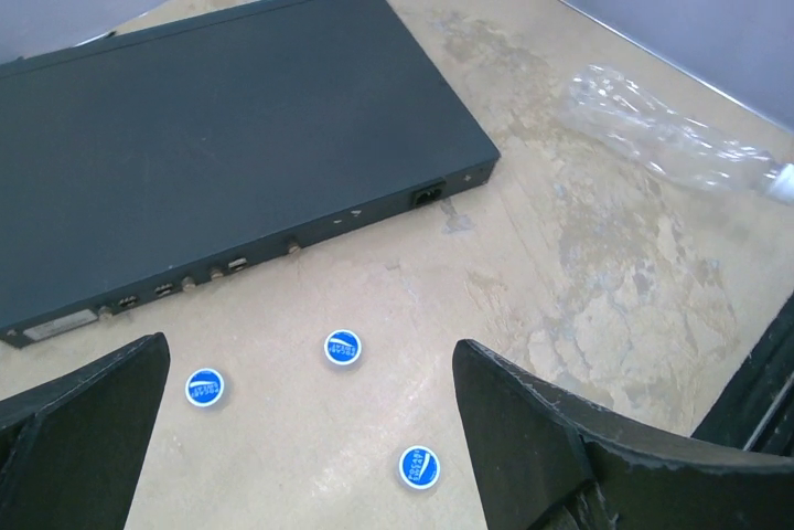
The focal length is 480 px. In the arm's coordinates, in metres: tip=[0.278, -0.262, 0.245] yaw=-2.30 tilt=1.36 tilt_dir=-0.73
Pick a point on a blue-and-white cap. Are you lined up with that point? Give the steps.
Blue-and-white cap: at (344, 345)
Spot straight below the gripper: (322, 457)
Gap right in the image ≈ 0.017 m
Gap up in the image ≈ 0.081 m
Image right, in the arm's axes = (cos(yaw), sin(yaw)) = (cos(-2.30), sin(-2.30)) = (-0.666, -0.746)
Image up, in the arm's axes = (-sin(yaw), cos(yaw)) = (0.746, -0.666)
Move = gap right × image right + gap up × image up = 0.017 × (-0.666, -0.746) + 0.081 × (0.746, -0.666) = (0.049, -0.067) m
Goal = tip + move = (0.278, -0.262) + (0.049, -0.067) = (0.327, -0.329) m
Length of the move = √(0.049² + (-0.067)²) = 0.083 m
Lined up (within 0.02 m)? 0.083 ≥ 0.02, so no
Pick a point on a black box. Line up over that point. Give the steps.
Black box: at (201, 142)
Spot straight below the gripper: (322, 457)
Gap right in the image ≈ -0.112 m
Gap up in the image ≈ 0.257 m
Image right, in the arm's axes = (cos(yaw), sin(yaw)) = (cos(-2.30), sin(-2.30)) = (-0.666, -0.746)
Image up, in the arm's axes = (-sin(yaw), cos(yaw)) = (0.746, -0.666)
Move = gap right × image right + gap up × image up = -0.112 × (-0.666, -0.746) + 0.257 × (0.746, -0.666) = (0.266, -0.088) m
Goal = tip + move = (0.278, -0.262) + (0.266, -0.088) = (0.544, -0.350) m
Length of the move = √(0.266² + (-0.088)²) = 0.280 m
Lined up before moving (within 0.02 m)? 0.280 ≥ 0.02, so no
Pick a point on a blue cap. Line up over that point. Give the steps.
Blue cap: at (204, 389)
Spot straight below the gripper: (322, 457)
Gap right in the image ≈ -0.089 m
Gap up in the image ≈ 0.045 m
Image right, in the arm's axes = (cos(yaw), sin(yaw)) = (cos(-2.30), sin(-2.30)) = (-0.666, -0.746)
Image up, in the arm's axes = (-sin(yaw), cos(yaw)) = (0.746, -0.666)
Move = gap right × image right + gap up × image up = -0.089 × (-0.666, -0.746) + 0.045 × (0.746, -0.666) = (0.093, 0.036) m
Goal = tip + move = (0.278, -0.262) + (0.093, 0.036) = (0.371, -0.226) m
Length of the move = √(0.093² + 0.036²) = 0.100 m
Lined up before moving (within 0.02 m)? 0.100 ≥ 0.02, so no
